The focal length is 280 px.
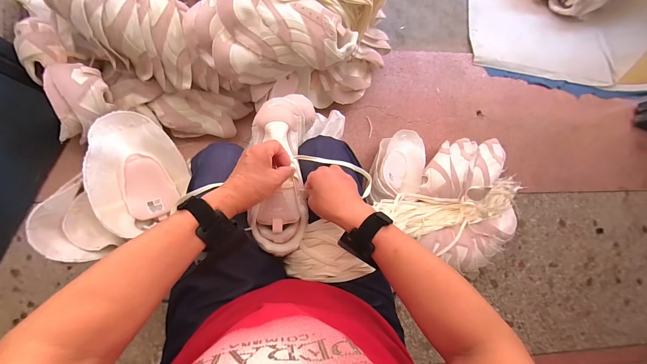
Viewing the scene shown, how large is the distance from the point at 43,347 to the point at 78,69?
2.081ft

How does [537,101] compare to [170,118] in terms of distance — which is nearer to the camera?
[170,118]

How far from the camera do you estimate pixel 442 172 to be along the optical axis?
78.4 centimetres

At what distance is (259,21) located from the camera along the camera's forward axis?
538 mm

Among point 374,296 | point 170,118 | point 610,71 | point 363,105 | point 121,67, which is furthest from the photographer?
point 610,71

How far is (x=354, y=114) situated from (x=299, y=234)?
56.3cm

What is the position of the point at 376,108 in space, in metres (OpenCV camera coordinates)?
(0.177, -0.245, 0.930)

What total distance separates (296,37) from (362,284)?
0.473 m

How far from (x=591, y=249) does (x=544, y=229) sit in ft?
0.674

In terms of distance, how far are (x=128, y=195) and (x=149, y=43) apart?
0.337m

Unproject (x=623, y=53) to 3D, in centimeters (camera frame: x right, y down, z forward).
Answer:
(110.8, -47.5, 102.9)

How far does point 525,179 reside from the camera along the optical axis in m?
1.005

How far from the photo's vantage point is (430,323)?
28.3 cm

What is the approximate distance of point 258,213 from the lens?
17.58 inches

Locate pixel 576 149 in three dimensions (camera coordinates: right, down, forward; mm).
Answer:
(907, -115, 999)

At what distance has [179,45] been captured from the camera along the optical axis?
63.3 centimetres

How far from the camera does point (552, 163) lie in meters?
0.990

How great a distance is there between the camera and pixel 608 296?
0.992 m

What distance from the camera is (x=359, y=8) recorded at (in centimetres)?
61.5

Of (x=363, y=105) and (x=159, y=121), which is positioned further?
(x=363, y=105)

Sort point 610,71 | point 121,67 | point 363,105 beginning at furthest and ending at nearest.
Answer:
point 610,71
point 363,105
point 121,67

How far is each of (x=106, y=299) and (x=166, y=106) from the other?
642 mm

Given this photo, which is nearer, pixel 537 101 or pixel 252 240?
pixel 252 240
